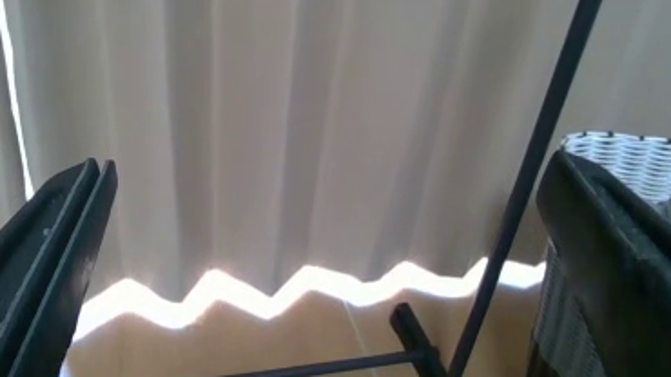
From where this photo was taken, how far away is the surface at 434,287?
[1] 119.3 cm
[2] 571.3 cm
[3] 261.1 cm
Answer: [1]
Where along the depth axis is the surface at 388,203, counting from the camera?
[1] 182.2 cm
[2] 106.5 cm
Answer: [2]
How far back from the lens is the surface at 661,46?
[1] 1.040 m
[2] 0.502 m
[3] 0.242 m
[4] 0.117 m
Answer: [1]
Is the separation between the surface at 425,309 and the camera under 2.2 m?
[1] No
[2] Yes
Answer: [2]
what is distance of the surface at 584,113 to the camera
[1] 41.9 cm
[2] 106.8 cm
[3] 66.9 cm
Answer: [2]
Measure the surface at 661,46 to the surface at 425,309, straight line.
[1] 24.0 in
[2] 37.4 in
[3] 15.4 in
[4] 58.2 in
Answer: [1]
